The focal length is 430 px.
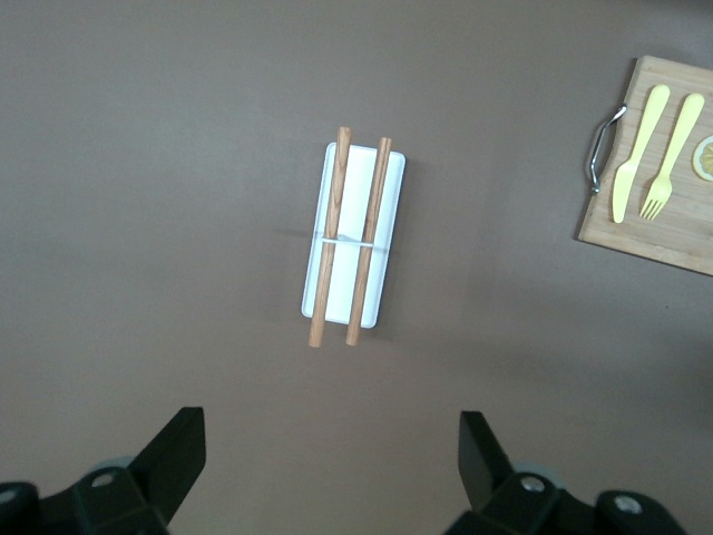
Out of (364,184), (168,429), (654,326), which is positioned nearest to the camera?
(168,429)

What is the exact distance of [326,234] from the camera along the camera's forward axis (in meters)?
0.47

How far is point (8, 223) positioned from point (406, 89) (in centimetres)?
59.8

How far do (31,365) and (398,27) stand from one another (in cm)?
71.8

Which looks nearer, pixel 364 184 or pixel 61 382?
pixel 364 184

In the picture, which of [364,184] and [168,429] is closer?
[168,429]

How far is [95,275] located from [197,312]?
160mm

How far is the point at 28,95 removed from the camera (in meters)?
0.60

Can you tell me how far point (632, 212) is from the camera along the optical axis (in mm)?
555

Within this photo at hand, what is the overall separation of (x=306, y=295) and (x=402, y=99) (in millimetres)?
293

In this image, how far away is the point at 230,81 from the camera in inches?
22.81

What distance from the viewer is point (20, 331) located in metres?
0.64

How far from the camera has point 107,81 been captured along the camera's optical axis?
589 millimetres

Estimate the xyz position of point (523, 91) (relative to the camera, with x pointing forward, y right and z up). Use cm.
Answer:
(55.9, 21.2, 23.5)

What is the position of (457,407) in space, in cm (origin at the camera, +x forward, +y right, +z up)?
(61.5, 13.9, -19.3)

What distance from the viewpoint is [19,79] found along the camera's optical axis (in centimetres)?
59.5

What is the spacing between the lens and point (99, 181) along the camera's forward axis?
1.990 ft
